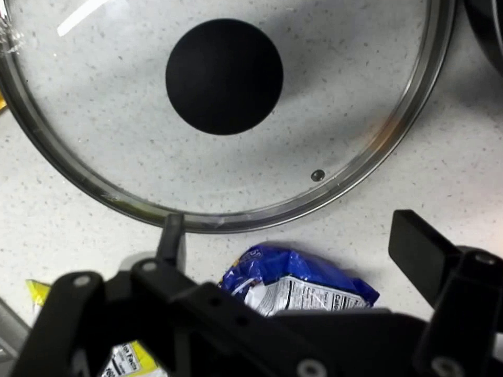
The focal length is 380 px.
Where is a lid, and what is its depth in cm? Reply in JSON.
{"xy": [216, 110], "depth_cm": 19.5}
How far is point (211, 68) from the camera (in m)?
0.184
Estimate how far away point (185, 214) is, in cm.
31.2
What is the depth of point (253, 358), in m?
0.075
